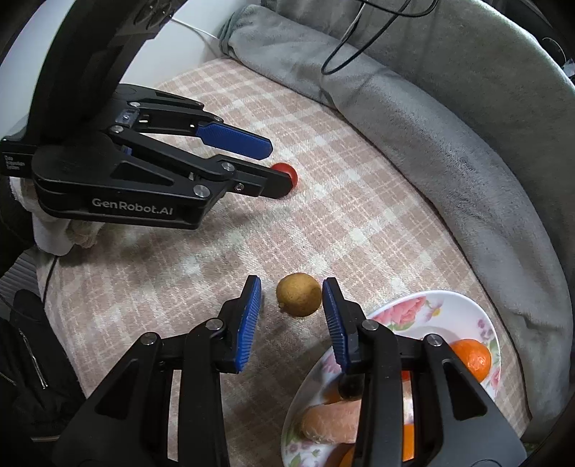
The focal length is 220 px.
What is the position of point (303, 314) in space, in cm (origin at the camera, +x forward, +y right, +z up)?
(12.9, 0.9, -5.4)

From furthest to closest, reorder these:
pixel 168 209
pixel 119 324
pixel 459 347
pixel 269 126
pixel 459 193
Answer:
pixel 269 126 → pixel 459 193 → pixel 119 324 → pixel 459 347 → pixel 168 209

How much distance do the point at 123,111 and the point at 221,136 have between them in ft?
0.235

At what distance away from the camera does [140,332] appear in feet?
0.406

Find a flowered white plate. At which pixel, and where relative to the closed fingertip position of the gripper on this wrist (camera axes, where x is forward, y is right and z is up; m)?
(449,305), offset (-0.012, 0.111, -0.019)

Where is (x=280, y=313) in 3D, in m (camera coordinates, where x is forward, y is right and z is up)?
(0.143, -0.006, -0.059)

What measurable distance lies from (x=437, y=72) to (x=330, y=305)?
23.0 cm

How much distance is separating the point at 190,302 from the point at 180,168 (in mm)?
97

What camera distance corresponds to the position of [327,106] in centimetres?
23.5

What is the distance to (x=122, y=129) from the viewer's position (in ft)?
0.252

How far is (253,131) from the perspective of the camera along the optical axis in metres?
0.209

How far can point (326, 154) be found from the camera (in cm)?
20.2

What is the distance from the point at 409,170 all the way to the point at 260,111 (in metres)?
0.170

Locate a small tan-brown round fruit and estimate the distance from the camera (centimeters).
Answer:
(299, 295), 12.5 centimeters

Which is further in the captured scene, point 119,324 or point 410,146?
point 410,146

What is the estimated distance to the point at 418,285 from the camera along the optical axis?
0.155 meters

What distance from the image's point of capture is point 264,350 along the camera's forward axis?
0.131 metres

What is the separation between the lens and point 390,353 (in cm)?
6.1

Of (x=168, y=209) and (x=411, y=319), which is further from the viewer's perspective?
(x=411, y=319)
